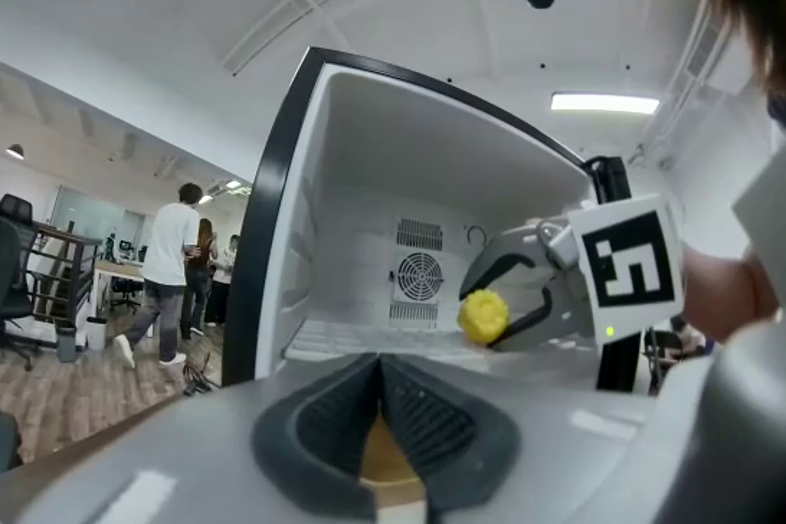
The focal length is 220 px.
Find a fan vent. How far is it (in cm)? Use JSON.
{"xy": [418, 277], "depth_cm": 36.6}
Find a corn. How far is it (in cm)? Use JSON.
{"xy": [482, 314], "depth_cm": 18.6}
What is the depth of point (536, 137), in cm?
20.8
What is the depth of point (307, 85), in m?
0.15
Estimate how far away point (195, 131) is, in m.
1.85
